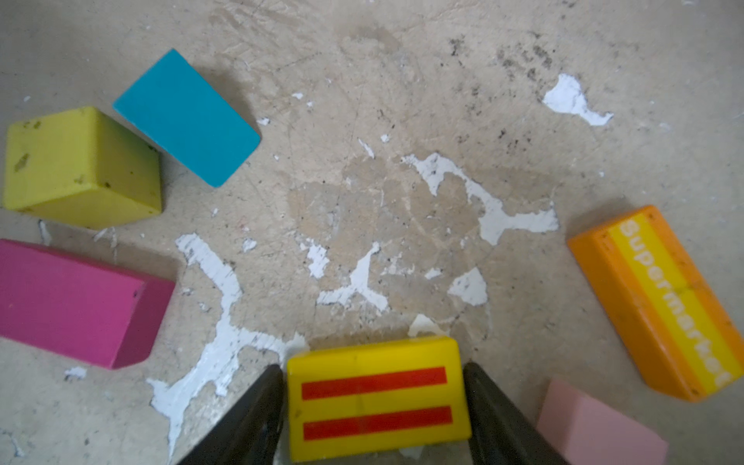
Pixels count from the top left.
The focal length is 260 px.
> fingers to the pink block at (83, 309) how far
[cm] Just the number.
10.1
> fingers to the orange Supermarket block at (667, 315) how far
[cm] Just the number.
10.5
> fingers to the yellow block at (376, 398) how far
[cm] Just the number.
1.2
